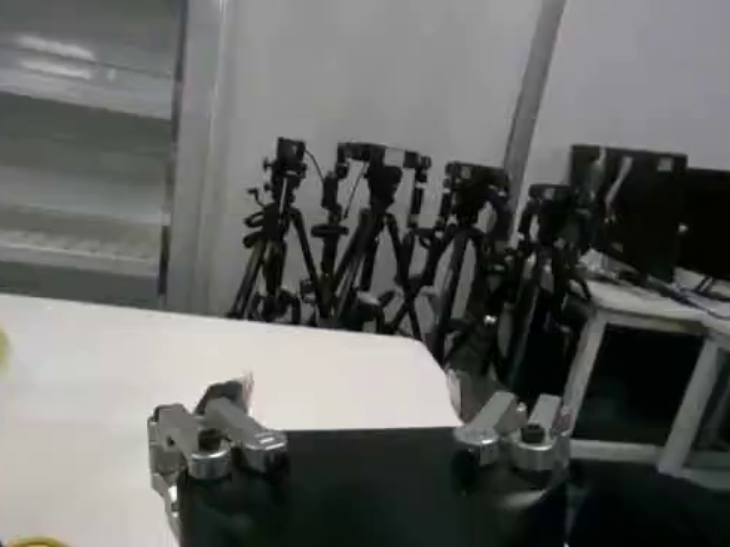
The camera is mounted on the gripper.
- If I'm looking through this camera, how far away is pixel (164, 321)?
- 0.68m
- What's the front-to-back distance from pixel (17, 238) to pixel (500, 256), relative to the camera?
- 0.26m
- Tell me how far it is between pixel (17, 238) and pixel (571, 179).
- 1.82m
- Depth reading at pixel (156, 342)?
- 0.61m
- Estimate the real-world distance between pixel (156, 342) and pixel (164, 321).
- 0.07m
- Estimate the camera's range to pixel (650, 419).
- 1.76m
